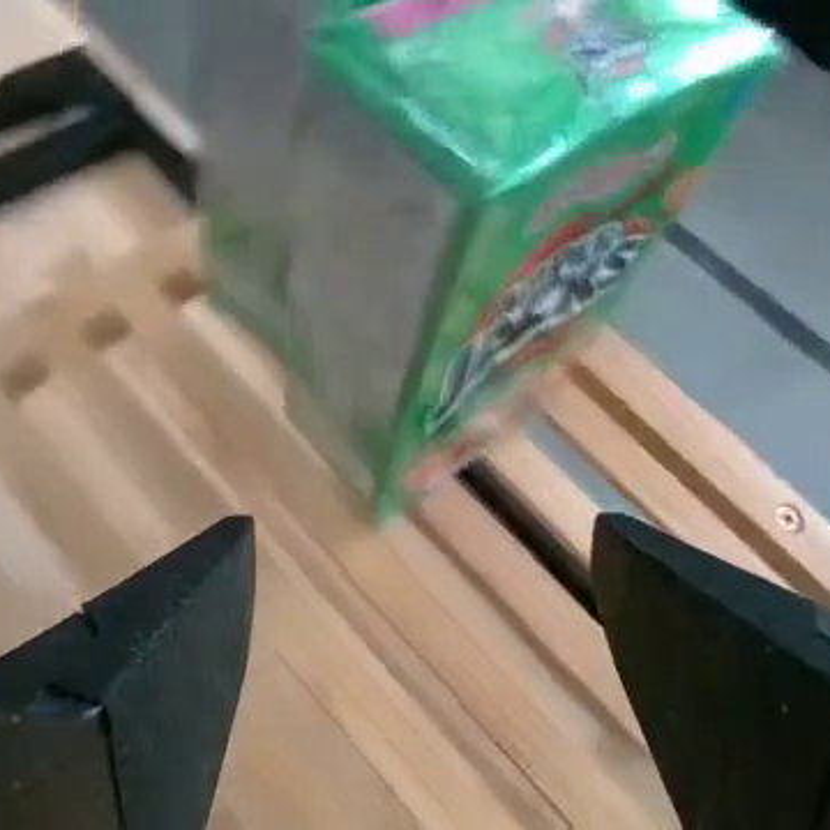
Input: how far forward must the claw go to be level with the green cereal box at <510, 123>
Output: 1.9 centimetres
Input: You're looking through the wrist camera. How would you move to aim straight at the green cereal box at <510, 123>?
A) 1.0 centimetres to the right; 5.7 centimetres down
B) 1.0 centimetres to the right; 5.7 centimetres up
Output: B
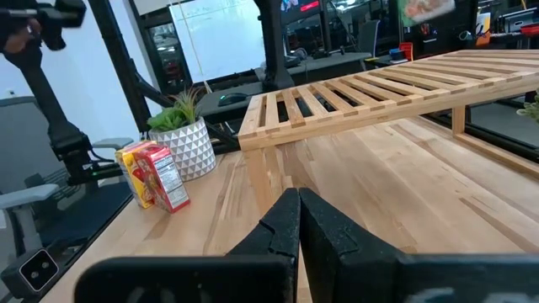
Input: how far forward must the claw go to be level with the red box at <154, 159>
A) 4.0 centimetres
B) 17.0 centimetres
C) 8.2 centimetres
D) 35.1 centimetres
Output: D
